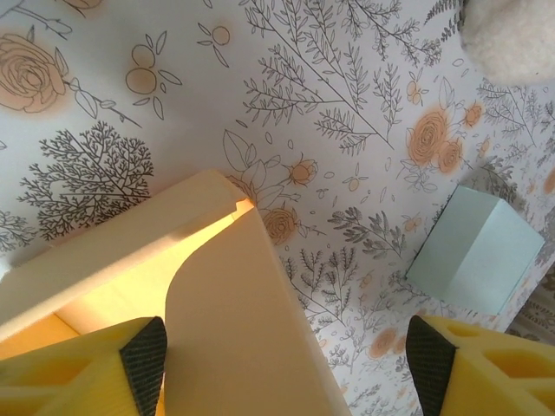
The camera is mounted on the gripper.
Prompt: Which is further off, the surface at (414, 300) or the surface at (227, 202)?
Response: The surface at (414, 300), it's more distant.

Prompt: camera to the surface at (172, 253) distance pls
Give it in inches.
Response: Approximately 7.2 inches.

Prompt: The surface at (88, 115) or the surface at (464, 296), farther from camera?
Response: That would be the surface at (464, 296).

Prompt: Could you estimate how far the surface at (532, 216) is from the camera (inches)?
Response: Around 17.2 inches.

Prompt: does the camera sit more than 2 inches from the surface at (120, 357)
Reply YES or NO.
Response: YES

